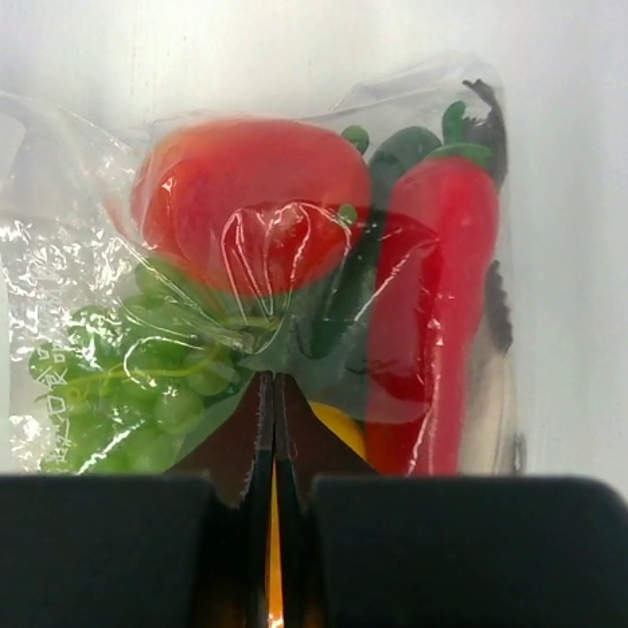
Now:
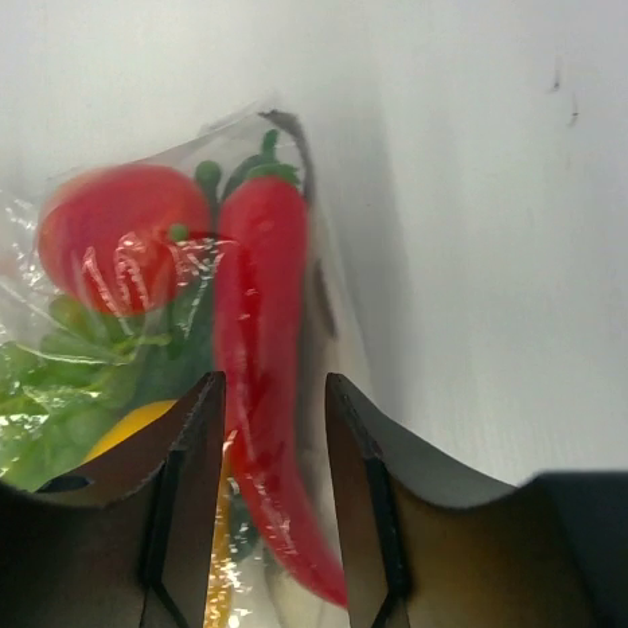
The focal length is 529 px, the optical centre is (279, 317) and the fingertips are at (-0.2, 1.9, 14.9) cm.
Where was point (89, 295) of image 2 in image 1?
[226, 270]
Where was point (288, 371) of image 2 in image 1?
[463, 389]
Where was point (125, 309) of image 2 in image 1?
[272, 291]
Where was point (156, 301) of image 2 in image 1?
[307, 289]
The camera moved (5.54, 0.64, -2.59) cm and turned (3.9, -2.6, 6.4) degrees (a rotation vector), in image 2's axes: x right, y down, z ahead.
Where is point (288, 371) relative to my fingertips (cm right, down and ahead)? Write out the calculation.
In image 1: (463, 389)
Lens distortion: small
Without the rotation = (463, 389) rotated by (-3.9, 2.6, -6.4) degrees = (502, 405)
Shift in x = 502 - 288 = 214 px
Pixels from centre = 502 - 279 = 223 px
Depth = (focal length * move right - pixels from centre * move ahead) / shift = (529 * 5.54 - 223 * (-2.59)) / 214 = (2930.66 - (-577.57)) / 214 = 3508.23 / 214 = 16.4 cm
Right of the camera = (x - centre x) * depth / focal length = (288 - 279) * 16.4 / 529 = 0.3 cm
Down from the camera = (y - centre y) * depth / focal length = (371 - 317) * 16.4 / 529 = 1.7 cm
Offset = (right, down, depth) - fingertips = (0.3, 1.7, 16.4) - (-0.2, 1.9, 14.9) = (0.5, -0.2, 1.5) cm
Would the fingertips close on that exact spot? maybe
